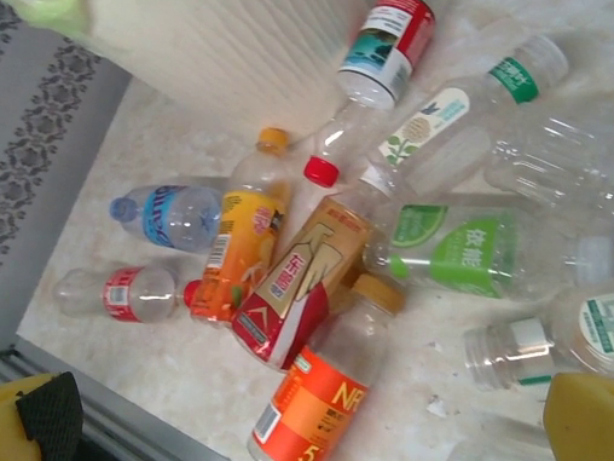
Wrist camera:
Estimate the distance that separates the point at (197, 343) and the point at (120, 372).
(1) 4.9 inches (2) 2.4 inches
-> (1)
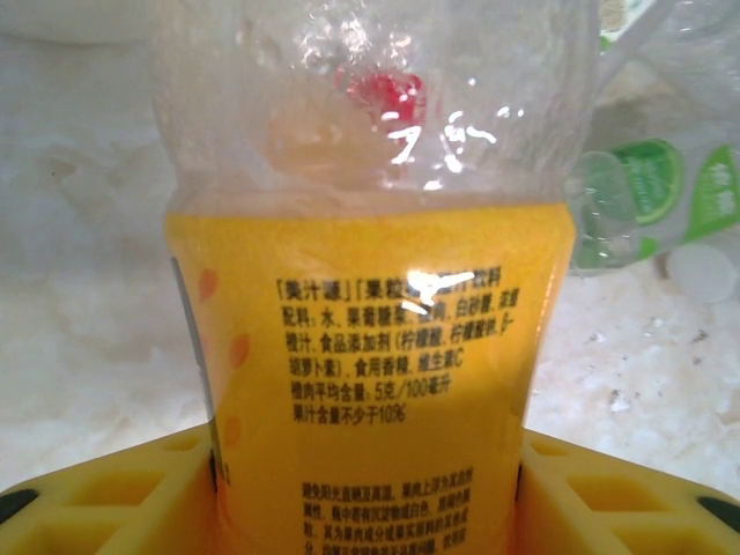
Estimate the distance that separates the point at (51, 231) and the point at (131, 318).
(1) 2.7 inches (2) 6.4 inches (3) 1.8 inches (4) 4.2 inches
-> (3)
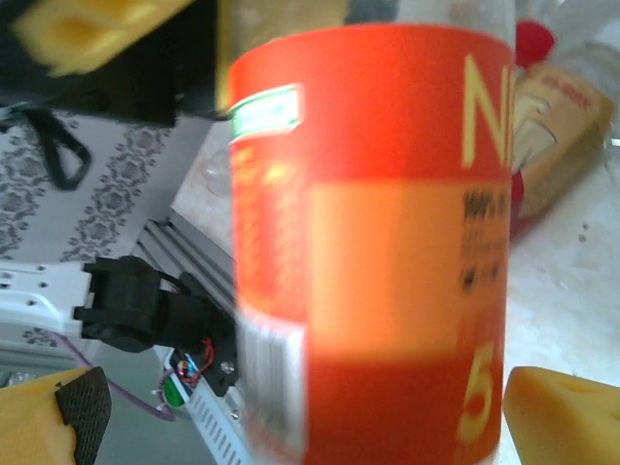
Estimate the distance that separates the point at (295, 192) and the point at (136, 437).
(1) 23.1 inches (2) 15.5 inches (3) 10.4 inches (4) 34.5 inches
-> (1)
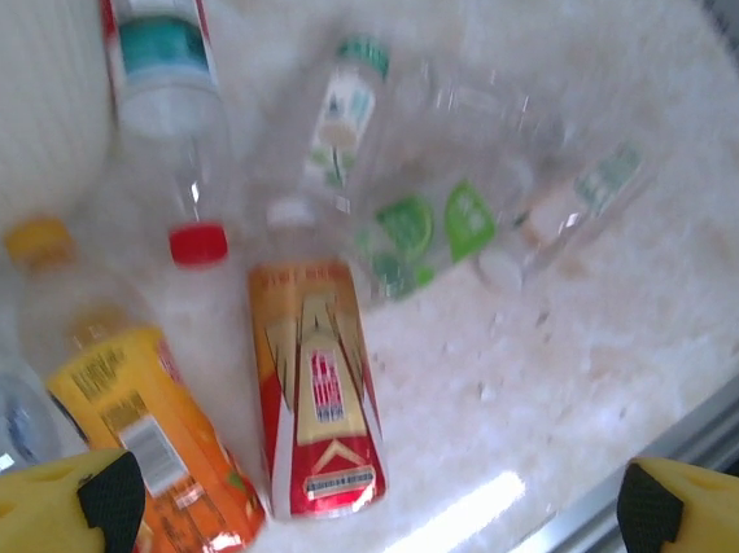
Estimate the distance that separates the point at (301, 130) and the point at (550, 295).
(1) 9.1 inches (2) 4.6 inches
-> (1)
